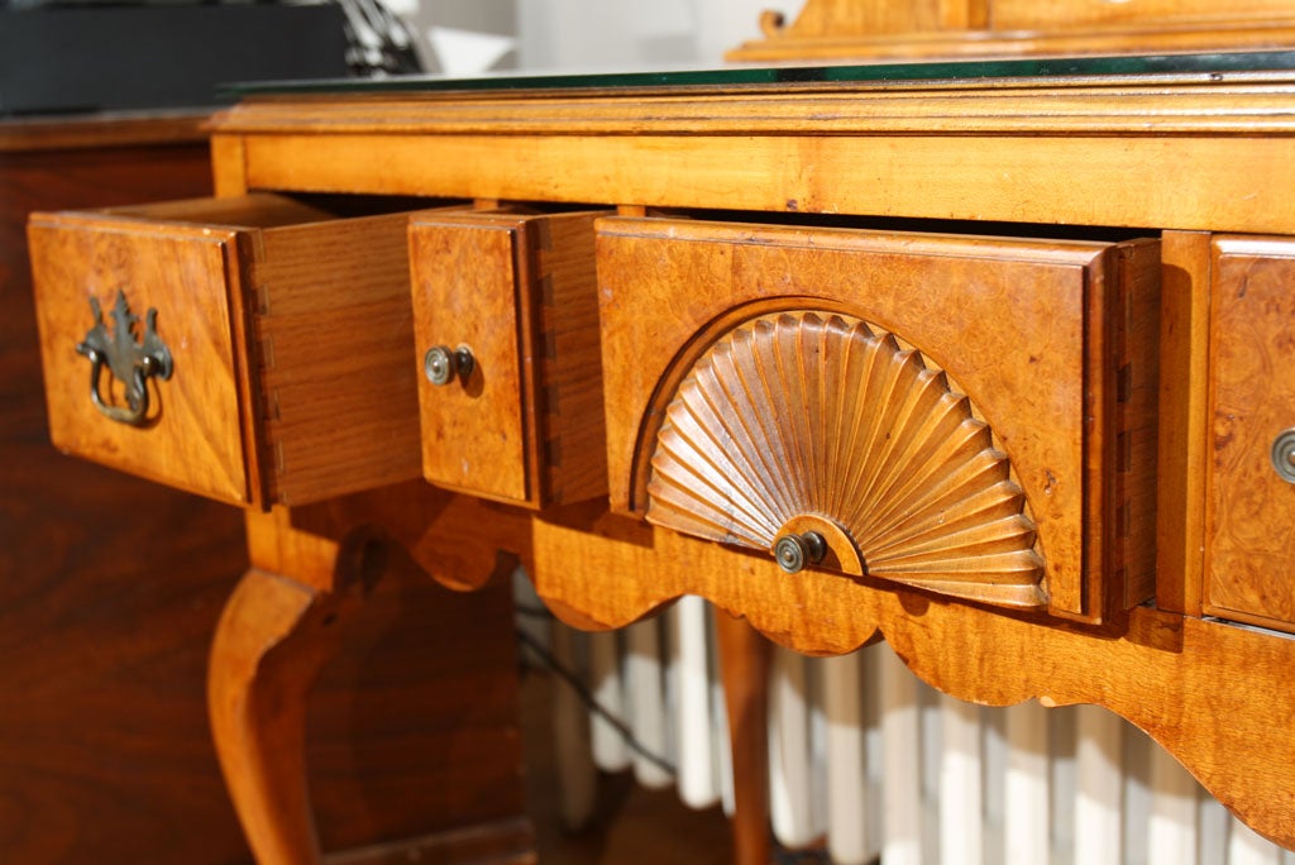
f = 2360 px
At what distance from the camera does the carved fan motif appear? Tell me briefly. The depth of the carved fan motif is 1099 millimetres.
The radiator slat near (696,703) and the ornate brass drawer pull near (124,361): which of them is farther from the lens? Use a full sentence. Of the radiator slat near (696,703) and the ornate brass drawer pull near (124,361), the one sitting further away is the radiator slat.
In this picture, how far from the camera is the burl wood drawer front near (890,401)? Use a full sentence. Seen from the camera, the burl wood drawer front near (890,401) lies at a depth of 1075 millimetres.
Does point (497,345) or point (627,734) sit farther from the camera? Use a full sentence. Between point (497,345) and point (627,734), the object deeper in the scene is point (627,734).
